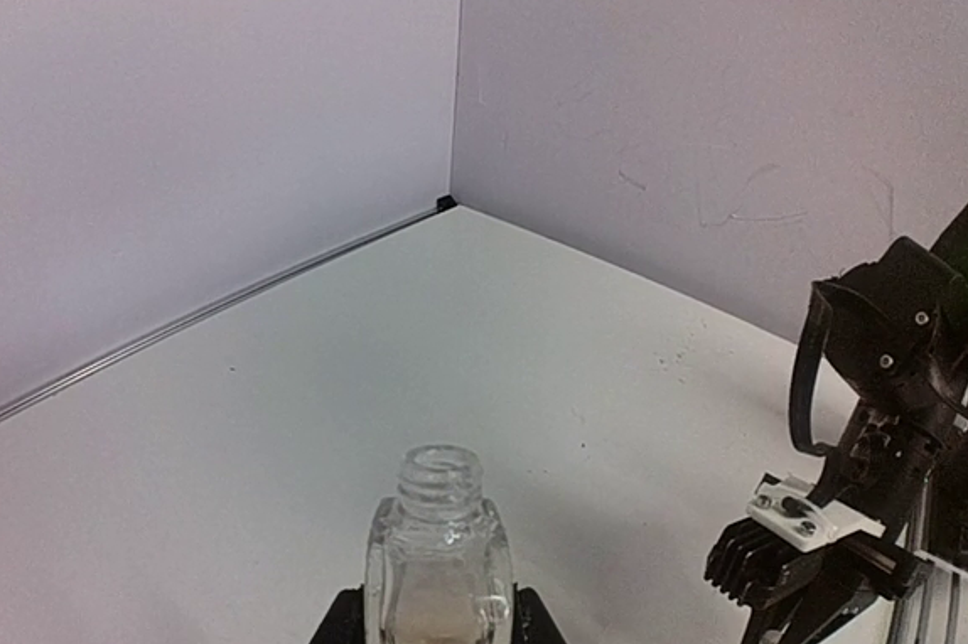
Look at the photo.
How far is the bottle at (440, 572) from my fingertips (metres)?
0.02 metres.
